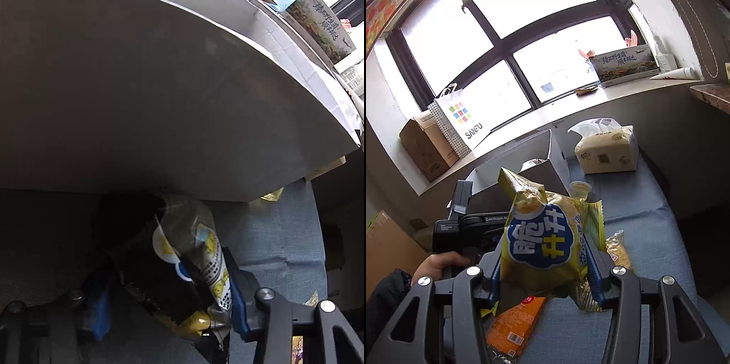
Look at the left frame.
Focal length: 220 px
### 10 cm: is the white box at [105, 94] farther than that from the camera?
no

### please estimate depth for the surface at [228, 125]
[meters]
about 0.083 m

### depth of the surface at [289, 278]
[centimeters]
about 19.6 cm

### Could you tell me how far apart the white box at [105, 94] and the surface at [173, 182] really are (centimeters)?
about 7.8 cm

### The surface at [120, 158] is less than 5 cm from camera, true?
no

